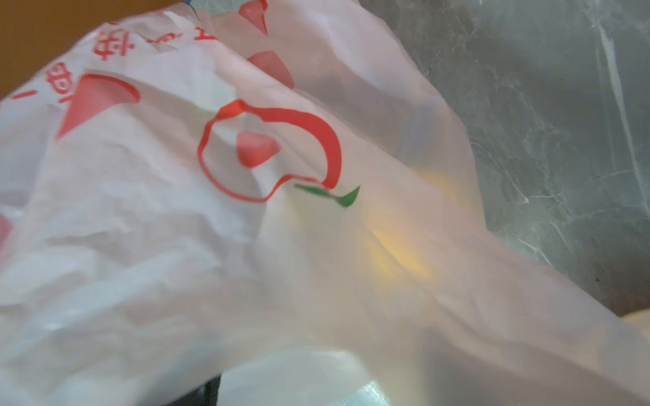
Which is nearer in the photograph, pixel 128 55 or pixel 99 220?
pixel 99 220

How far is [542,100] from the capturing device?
8.22 inches

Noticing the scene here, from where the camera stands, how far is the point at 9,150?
0.12 m

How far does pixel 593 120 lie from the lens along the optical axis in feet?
0.65

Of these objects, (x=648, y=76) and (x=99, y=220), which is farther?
(x=648, y=76)

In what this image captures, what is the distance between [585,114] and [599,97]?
0.045ft

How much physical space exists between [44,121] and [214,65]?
8.2cm

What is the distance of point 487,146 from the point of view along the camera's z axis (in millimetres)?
222

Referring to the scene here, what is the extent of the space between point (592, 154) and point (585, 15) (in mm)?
99

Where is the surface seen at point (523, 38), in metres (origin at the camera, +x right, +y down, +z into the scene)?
(0.160, -0.124, 0.213)

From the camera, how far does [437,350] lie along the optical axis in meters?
0.14

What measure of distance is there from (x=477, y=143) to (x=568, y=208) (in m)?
0.08

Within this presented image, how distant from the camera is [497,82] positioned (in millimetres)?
220

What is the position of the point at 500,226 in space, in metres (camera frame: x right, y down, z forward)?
(0.139, 0.017, 0.219)

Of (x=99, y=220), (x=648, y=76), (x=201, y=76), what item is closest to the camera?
(x=99, y=220)

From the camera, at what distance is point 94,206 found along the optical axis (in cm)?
9.9

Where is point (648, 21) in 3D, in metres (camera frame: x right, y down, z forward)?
(0.229, -0.120, 0.186)

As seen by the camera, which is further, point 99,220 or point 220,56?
point 220,56

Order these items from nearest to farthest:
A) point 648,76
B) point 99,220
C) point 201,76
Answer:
point 99,220 < point 201,76 < point 648,76

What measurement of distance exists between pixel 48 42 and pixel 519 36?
0.51m

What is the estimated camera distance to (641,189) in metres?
0.19

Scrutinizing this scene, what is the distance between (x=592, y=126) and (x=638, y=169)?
0.04 metres

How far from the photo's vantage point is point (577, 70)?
201 mm
